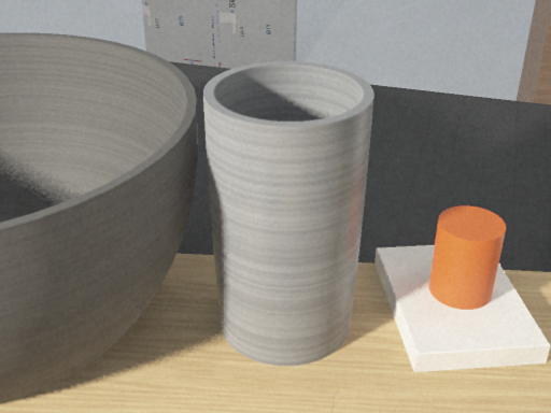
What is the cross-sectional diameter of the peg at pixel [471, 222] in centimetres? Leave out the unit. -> 2.9
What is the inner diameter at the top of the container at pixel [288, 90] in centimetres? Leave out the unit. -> 5.8
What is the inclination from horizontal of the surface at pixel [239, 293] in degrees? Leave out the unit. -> 88
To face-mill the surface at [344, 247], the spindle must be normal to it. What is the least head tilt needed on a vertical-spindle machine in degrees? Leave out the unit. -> 89
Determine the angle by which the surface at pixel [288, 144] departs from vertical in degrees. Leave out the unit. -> 0
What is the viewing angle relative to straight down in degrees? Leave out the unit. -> 59
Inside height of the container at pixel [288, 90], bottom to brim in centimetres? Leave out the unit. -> 11.2
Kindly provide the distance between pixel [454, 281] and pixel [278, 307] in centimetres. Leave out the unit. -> 8.5
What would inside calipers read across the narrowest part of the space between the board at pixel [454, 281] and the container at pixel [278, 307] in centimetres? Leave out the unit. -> 2.1
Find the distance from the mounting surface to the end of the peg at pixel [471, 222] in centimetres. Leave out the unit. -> 3.8
